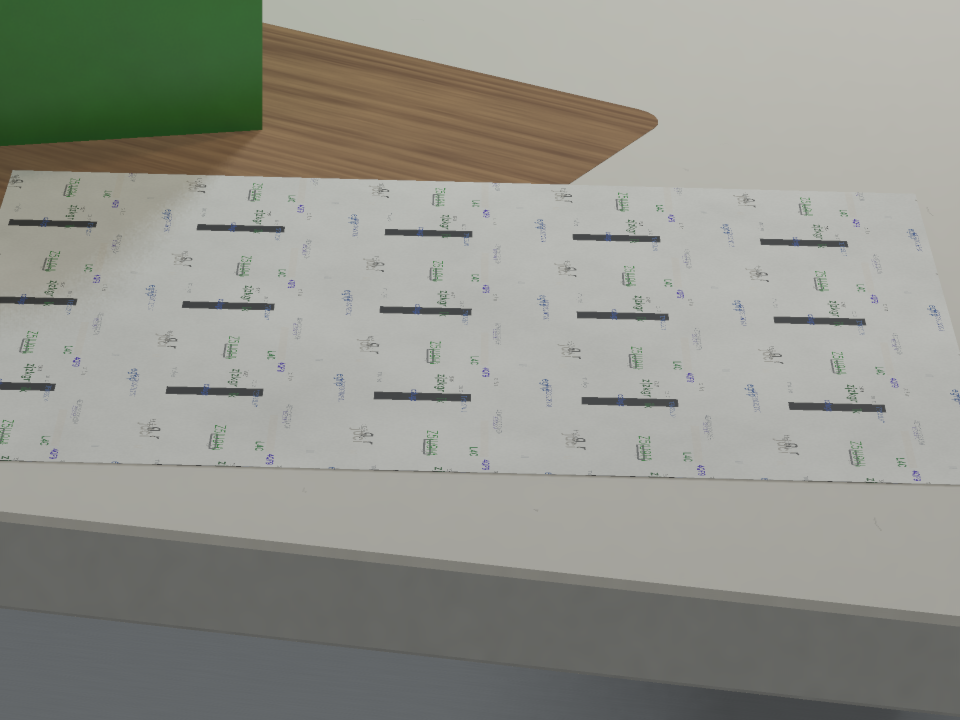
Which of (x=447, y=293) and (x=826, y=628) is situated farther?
(x=447, y=293)

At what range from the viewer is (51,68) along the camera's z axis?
3.885 feet

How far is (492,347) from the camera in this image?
1.06 metres

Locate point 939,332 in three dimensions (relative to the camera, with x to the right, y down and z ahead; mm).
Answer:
(139, -8, 1076)

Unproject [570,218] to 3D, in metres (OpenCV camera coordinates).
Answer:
(0.029, -0.046, 1.148)

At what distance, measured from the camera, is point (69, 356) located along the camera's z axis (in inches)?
41.09

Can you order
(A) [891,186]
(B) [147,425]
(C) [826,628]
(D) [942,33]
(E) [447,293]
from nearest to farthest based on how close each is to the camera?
(C) [826,628] < (B) [147,425] < (E) [447,293] < (A) [891,186] < (D) [942,33]

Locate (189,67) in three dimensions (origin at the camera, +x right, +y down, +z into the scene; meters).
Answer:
(-0.097, -0.098, 1.195)

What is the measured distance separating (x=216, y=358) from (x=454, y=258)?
0.10 metres

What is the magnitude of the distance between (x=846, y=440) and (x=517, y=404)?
9.5 cm

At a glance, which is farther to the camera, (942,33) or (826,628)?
(942,33)

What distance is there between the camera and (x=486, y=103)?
124.0 centimetres

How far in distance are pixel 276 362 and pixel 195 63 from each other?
185 mm

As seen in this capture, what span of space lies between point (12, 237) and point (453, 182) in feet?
0.49

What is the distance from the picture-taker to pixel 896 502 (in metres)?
0.97

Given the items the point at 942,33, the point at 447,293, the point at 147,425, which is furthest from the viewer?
the point at 942,33

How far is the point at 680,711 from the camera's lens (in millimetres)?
2551

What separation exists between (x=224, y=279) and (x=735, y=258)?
161 mm

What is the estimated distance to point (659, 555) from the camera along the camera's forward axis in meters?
0.94

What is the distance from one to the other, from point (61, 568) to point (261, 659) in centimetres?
165.3

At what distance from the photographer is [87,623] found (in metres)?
2.64

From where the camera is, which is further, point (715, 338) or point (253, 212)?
point (253, 212)

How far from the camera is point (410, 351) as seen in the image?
41.47 inches
